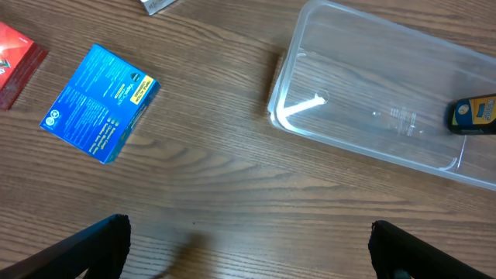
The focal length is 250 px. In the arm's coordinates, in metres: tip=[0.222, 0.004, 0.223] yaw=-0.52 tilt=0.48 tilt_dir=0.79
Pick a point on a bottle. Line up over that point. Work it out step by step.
Bottle: pixel (473, 115)
Going straight down, the gripper lands at: (223, 168)
Offset right in the picture ~ 0.323 m
Offset up in the picture ~ 0.072 m
Picture right, in the arm's axes = (cos(yaw), sin(yaw)) = (cos(-0.52), sin(-0.52)) = (0.868, -0.497)
Picture up, in the arm's axes = (-sin(yaw), cos(yaw)) = (0.497, 0.868)
Move = offset right * picture right + offset up * picture up = 0.323 * (0.868, -0.497) + 0.072 * (0.497, 0.868) = (0.316, -0.098) m
New position = tip + move = (0.222, 0.004) + (0.316, -0.098) = (0.538, -0.094) m
Length of the move = sqrt(0.316**2 + (-0.098)**2) = 0.331 m
Lined up before the move (within 0.02 m)? 0.331 >= 0.02, so no
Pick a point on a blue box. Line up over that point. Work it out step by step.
Blue box: pixel (100, 101)
Going straight down, the gripper lands at: (223, 168)
Offset right in the picture ~ -0.140 m
Offset up in the picture ~ 0.077 m
Picture right, in the arm's axes = (cos(yaw), sin(yaw)) = (cos(-0.52), sin(-0.52)) = (0.868, -0.497)
Picture up, in the arm's axes = (-sin(yaw), cos(yaw)) = (0.497, 0.868)
Move = offset right * picture right + offset up * picture up = -0.140 * (0.868, -0.497) + 0.077 * (0.497, 0.868) = (-0.083, 0.136) m
New position = tip + move = (0.222, 0.004) + (-0.083, 0.136) = (0.139, 0.140) m
Length of the move = sqrt((-0.083)**2 + 0.136**2) = 0.159 m
Lined up before the move (within 0.02 m)? 0.159 >= 0.02, so no
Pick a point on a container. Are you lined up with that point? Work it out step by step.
Container: pixel (287, 94)
Going straight down, the gripper lands at: (223, 168)
Offset right in the picture ~ 0.085 m
Offset up in the picture ~ 0.098 m
Picture right, in the arm's axes = (cos(yaw), sin(yaw)) = (cos(-0.52), sin(-0.52)) = (0.868, -0.497)
Picture up, in the arm's axes = (-sin(yaw), cos(yaw)) = (0.497, 0.868)
Move = offset right * picture right + offset up * picture up = 0.085 * (0.868, -0.497) + 0.098 * (0.497, 0.868) = (0.122, 0.043) m
New position = tip + move = (0.222, 0.004) + (0.122, 0.043) = (0.344, 0.047) m
Length of the move = sqrt(0.122**2 + 0.043**2) = 0.129 m
Lined up (within 0.02 m)? 0.129 >= 0.02, so no
